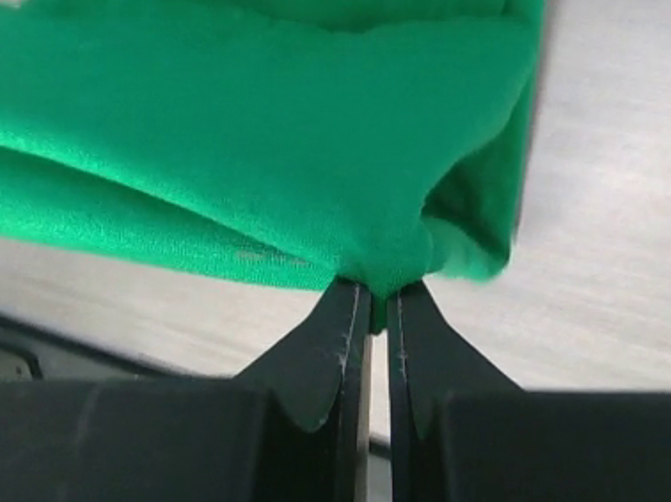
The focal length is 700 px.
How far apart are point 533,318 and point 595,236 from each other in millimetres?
55

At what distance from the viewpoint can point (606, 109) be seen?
254 mm

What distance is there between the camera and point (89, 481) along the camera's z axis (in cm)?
3.4

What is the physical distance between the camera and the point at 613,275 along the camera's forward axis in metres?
0.29

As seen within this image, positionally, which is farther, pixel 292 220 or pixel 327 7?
pixel 327 7

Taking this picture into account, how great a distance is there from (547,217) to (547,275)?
31 millimetres

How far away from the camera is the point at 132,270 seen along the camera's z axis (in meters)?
0.42

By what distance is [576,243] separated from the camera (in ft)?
0.96

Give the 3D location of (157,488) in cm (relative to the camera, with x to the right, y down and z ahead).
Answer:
(-0.8, 1.1, 3.3)

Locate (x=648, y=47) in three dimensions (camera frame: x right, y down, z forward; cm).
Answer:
(11.2, -7.3, 23.4)

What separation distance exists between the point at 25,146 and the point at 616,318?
246mm

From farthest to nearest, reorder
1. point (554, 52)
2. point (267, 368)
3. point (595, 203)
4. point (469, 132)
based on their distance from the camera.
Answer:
point (595, 203), point (554, 52), point (469, 132), point (267, 368)

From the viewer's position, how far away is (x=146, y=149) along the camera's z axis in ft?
0.56

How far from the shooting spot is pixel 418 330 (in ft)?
0.33

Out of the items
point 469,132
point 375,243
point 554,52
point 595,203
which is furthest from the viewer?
point 595,203

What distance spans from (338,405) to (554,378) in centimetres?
29.0

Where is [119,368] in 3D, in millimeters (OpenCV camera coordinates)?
(-141, 76, 479)

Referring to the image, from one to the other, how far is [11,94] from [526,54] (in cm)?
16.3

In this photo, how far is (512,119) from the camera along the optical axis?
0.26 metres

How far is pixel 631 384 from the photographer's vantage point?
0.32 m

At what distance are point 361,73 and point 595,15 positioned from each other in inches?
3.47

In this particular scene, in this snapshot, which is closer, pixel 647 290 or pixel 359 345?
pixel 359 345

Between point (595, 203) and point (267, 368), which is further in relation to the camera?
point (595, 203)
